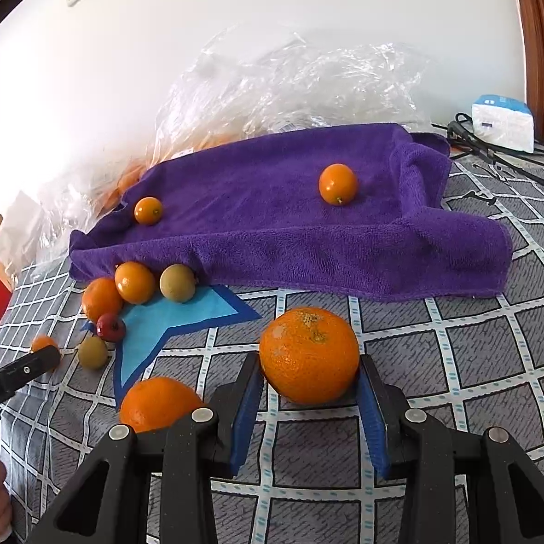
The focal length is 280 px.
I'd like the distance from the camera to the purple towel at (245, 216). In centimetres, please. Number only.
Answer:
24.0
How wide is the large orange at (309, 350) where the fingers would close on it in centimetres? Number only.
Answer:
3.7
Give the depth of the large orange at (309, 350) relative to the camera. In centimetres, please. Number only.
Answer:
9.9
